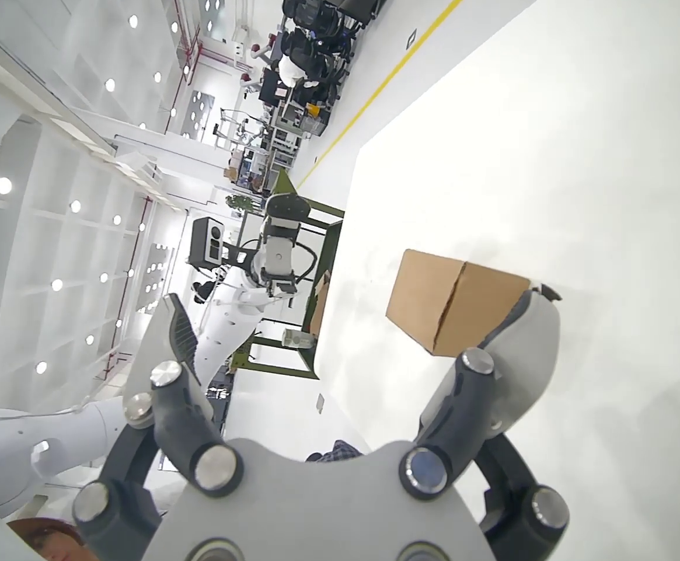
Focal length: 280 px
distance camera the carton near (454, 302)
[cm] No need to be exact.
About 22 cm.
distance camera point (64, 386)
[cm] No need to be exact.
About 439 cm.
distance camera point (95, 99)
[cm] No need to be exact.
About 371 cm.
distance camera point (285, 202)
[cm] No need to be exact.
About 35 cm.
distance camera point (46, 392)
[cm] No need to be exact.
About 399 cm.
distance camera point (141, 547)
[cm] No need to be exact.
About 5 cm.
